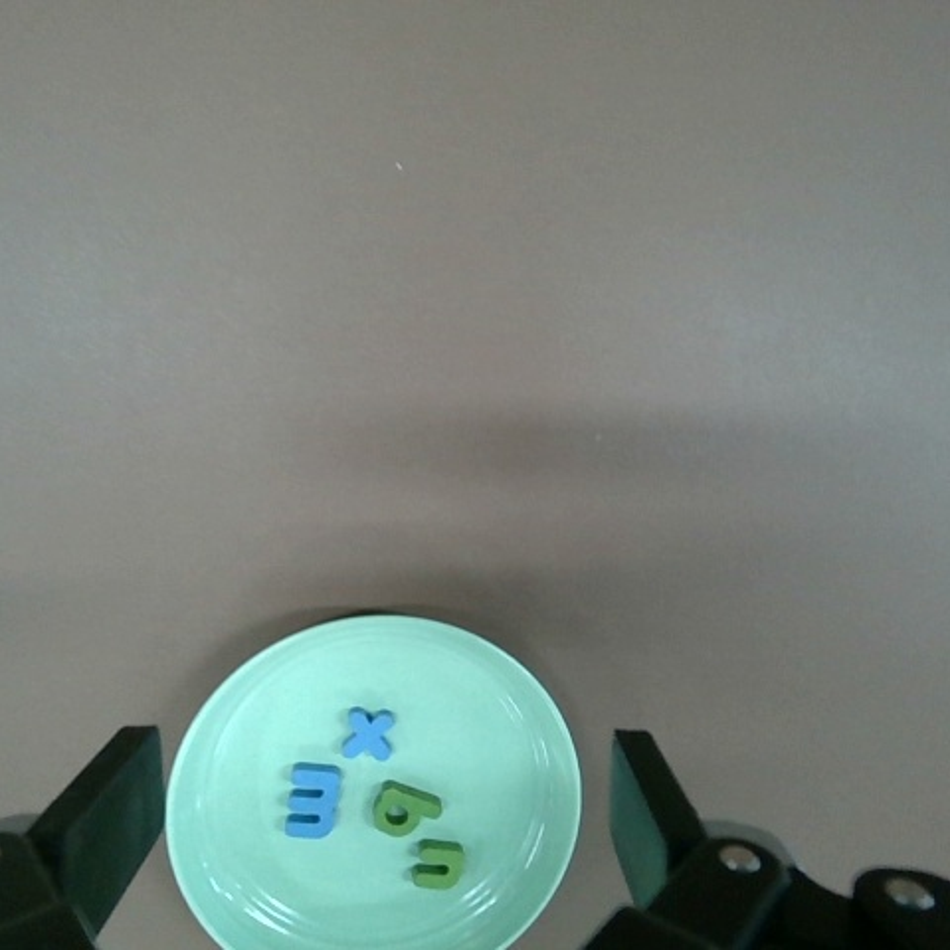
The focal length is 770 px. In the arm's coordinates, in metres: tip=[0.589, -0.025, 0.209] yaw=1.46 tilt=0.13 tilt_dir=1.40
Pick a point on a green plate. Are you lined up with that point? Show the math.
Green plate: pixel (220, 794)
Where the gripper would land: (357, 569)
Gap right in the image ≈ -0.071 m
Gap up in the image ≈ -0.111 m
Image right, in the arm's axes = (cos(yaw), sin(yaw)) = (cos(1.46), sin(1.46)) = (0.111, 0.994)
Image up, in the arm's axes = (-sin(yaw), cos(yaw)) = (-0.994, 0.111)
Move = gap right × image right + gap up × image up = -0.071 × (0.111, 0.994) + (-0.111) × (-0.994, 0.111) = (0.102, -0.083) m
New position = tip + move = (0.589, -0.025) + (0.102, -0.083) = (0.691, -0.108) m
Length of the move = √(0.102² + (-0.083)²) = 0.132 m
Lined up (within 0.02 m)? 0.132 ≥ 0.02, so no
